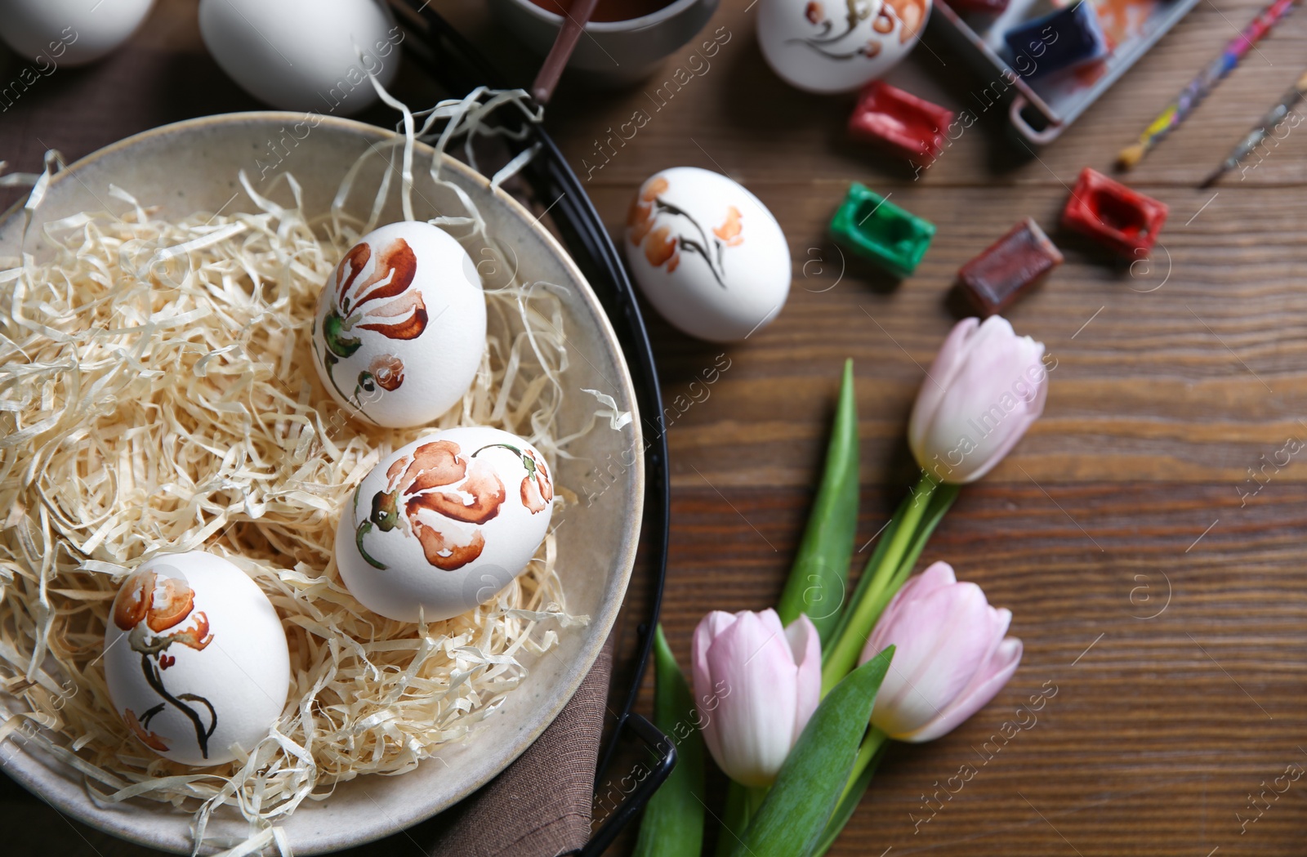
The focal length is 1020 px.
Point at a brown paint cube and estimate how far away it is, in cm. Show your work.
Pixel: (1008, 268)
Edges: (970, 298), (1047, 237)
Apparent size = √((1047 − 970)² + (298 − 237)²) = 98 px
Physical size ≈ 2.7 cm
Distance from the camera = focal length × physical size ÷ apparent size = 1020 × 2.7 ÷ 98 = 28.1 cm
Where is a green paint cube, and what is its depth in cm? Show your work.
Pixel: (881, 230)
Edges: (840, 207), (923, 255)
Apparent size = √((923 − 840)² + (255 − 207)²) = 96 px
Physical size ≈ 2.6 cm
Distance from the camera = focal length × physical size ÷ apparent size = 1020 × 2.6 ÷ 96 = 27.6 cm
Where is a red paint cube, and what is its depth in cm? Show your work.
Pixel: (1114, 215)
Edges: (1071, 192), (1156, 235)
Apparent size = √((1156 − 1071)² + (235 − 192)²) = 95 px
Physical size ≈ 2.6 cm
Distance from the camera = focal length × physical size ÷ apparent size = 1020 × 2.6 ÷ 95 = 27.9 cm
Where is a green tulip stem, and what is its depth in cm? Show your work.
Pixel: (876, 588)
Edges: (823, 695), (931, 475)
Apparent size = √((931 − 823)² + (695 − 475)²) = 245 px
Physical size ≈ 6.3 cm
Distance from the camera = focal length × physical size ÷ apparent size = 1020 × 6.3 ÷ 245 = 26.2 cm
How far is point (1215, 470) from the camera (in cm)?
28.2
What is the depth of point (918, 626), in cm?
25.0
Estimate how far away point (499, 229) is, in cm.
22.3
